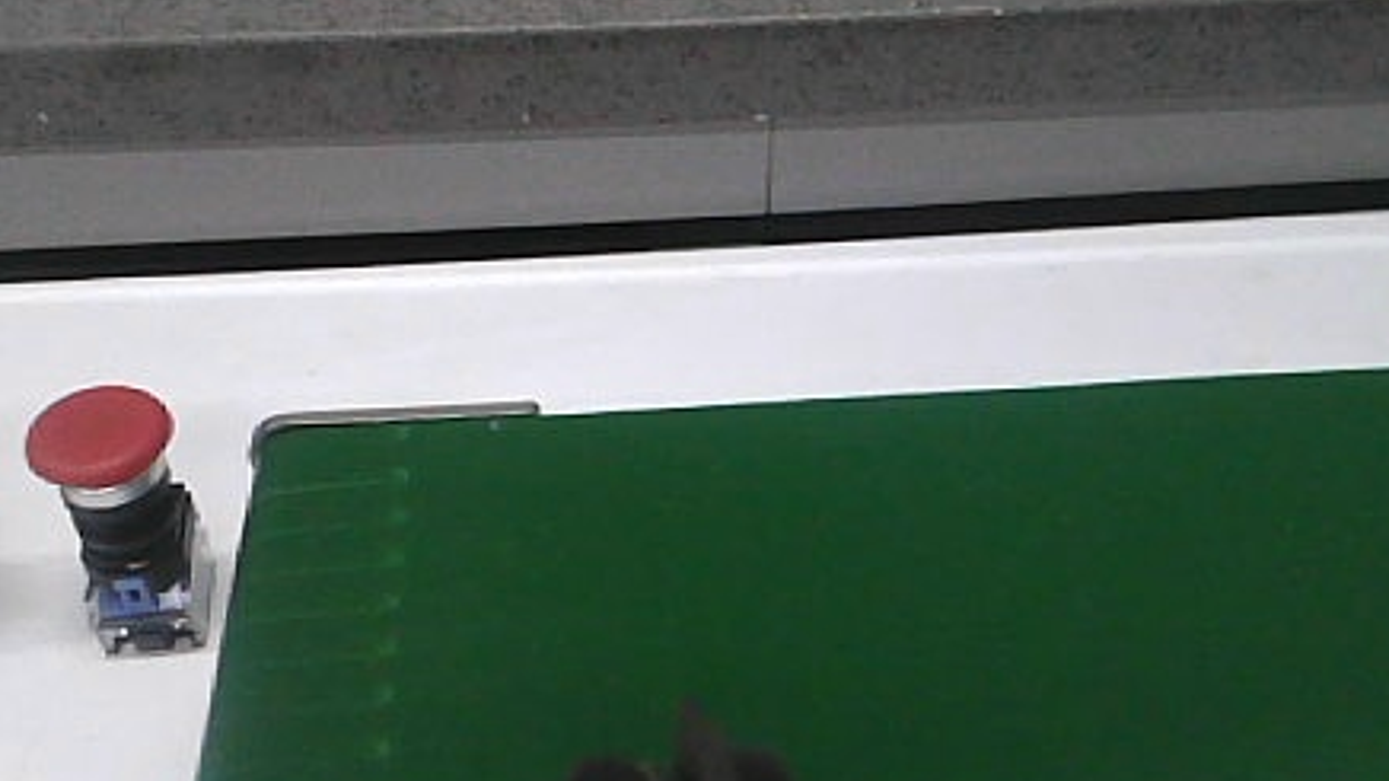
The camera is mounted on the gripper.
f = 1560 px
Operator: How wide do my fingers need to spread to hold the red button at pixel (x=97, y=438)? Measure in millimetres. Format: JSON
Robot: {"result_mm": 37}
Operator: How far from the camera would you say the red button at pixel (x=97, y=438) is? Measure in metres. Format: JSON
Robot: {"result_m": 0.422}
